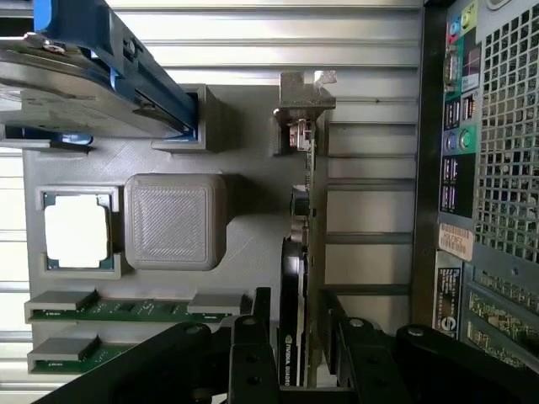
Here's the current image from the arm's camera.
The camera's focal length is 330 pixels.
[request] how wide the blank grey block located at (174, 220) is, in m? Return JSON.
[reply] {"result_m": 0.030}
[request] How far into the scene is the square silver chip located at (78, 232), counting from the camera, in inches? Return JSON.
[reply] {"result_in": 8.8}
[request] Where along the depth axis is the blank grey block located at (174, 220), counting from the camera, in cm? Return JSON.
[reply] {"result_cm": 9.5}
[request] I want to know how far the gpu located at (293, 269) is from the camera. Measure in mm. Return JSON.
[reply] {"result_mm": 164}
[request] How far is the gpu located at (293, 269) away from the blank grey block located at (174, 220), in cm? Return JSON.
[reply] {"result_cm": 8.4}
